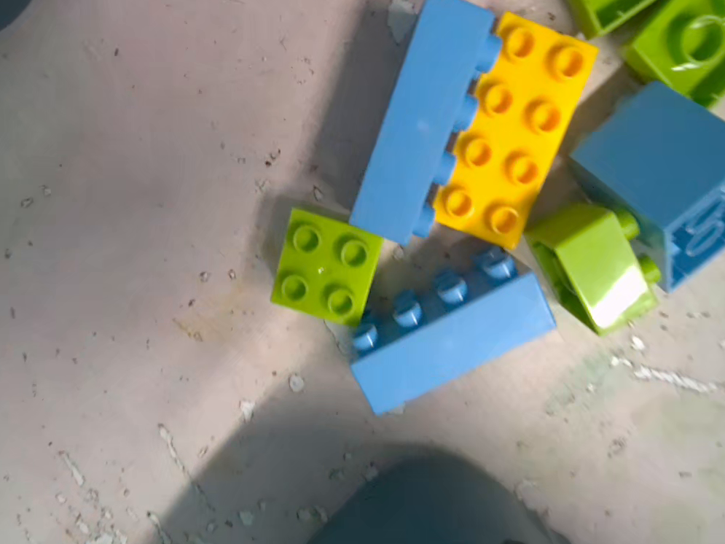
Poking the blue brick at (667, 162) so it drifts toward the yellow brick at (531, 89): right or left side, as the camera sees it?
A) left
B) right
B
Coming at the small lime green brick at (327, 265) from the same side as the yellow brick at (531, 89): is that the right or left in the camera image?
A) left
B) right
B
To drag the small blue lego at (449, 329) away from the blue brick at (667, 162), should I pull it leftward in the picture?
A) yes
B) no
A
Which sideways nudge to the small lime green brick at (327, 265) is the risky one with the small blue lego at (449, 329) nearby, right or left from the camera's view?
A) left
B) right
B
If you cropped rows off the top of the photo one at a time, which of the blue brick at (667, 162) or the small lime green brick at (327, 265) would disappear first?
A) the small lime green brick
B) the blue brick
B
